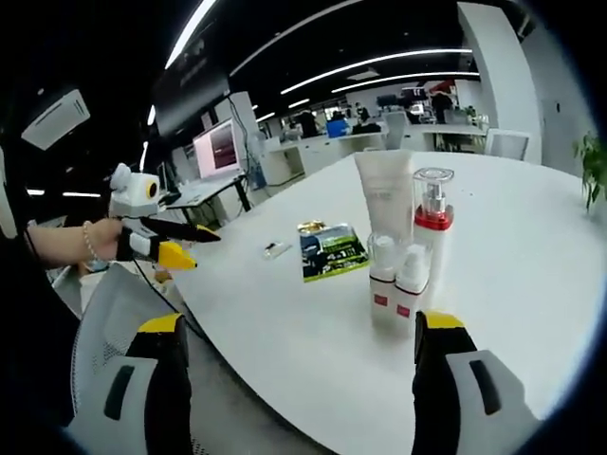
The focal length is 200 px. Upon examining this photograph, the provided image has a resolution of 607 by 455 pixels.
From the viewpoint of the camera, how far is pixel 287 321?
0.865 ft

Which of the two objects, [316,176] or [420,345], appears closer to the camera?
[420,345]

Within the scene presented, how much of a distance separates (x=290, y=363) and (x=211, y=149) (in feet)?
2.960

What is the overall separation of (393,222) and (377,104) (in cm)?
569.3

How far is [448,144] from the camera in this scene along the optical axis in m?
2.315

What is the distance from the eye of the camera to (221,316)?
0.302 metres

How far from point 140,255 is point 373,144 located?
9.221 feet

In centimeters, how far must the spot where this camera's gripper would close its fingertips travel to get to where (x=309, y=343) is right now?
12.9

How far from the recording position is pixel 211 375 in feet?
0.659

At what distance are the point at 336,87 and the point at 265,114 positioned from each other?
210.4cm

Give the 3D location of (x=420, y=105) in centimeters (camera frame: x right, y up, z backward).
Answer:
(283.0, 289.9, -345.6)

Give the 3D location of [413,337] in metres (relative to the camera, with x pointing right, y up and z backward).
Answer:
(0.130, -0.127, -0.181)

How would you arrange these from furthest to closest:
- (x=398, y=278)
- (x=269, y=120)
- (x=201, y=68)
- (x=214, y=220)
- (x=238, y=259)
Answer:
(x=269, y=120) > (x=214, y=220) > (x=201, y=68) > (x=238, y=259) > (x=398, y=278)

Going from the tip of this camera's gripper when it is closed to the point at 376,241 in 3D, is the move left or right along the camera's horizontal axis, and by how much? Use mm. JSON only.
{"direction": "right", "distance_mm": 56}

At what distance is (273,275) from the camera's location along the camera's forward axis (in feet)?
1.206

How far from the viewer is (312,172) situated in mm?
3140

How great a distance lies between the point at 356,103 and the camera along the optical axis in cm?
459.5

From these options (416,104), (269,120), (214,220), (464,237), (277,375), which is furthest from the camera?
(269,120)

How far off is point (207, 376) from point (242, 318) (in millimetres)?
115

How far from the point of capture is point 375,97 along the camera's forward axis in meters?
4.333

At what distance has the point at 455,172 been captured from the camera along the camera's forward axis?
0.549 meters

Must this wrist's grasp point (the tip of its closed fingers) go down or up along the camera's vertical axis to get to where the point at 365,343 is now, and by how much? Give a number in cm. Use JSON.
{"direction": "down", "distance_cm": 8.0}

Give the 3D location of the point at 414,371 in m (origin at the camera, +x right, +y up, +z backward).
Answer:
(0.120, -0.149, -0.145)

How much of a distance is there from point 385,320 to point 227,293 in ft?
0.935

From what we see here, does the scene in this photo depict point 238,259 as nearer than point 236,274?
No

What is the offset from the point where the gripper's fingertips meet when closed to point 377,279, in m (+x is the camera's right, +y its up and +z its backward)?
(0.061, 0.007, -0.050)

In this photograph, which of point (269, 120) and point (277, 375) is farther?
point (269, 120)
